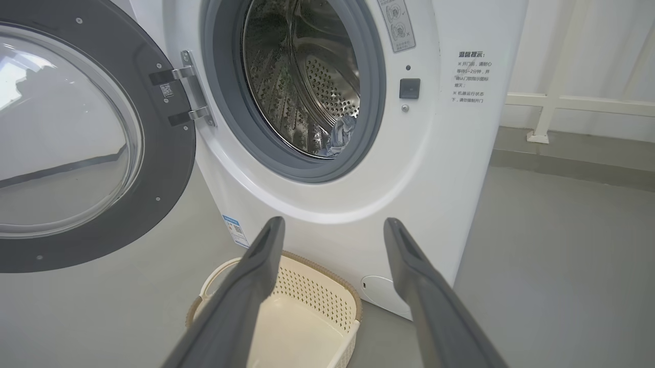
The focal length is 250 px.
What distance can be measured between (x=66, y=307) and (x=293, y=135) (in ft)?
2.392

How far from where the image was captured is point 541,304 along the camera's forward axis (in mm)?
470

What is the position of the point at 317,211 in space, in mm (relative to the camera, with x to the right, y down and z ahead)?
(-16, 55, 468)

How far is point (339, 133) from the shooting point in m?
0.501

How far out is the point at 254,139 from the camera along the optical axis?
1.561ft

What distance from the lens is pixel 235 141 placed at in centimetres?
49.1

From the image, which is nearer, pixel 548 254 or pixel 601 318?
pixel 601 318

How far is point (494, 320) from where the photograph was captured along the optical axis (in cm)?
45.8

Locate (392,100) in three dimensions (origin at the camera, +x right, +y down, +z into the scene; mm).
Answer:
(78, -96, 292)

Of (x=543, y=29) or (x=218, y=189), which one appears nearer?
(x=218, y=189)

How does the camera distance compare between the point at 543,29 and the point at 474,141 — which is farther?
the point at 543,29

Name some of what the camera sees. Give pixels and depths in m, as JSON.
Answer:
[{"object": "clothes", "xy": [340, 134], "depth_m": 0.499}, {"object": "white rail", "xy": [578, 102], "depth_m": 0.745}]

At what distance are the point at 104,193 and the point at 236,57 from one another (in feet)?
1.042

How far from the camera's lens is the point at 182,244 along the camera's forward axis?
2.497 ft

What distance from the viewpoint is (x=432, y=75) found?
0.832ft

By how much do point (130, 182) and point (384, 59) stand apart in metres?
0.444

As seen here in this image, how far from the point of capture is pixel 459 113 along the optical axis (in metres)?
0.246

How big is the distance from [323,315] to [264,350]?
0.422 feet
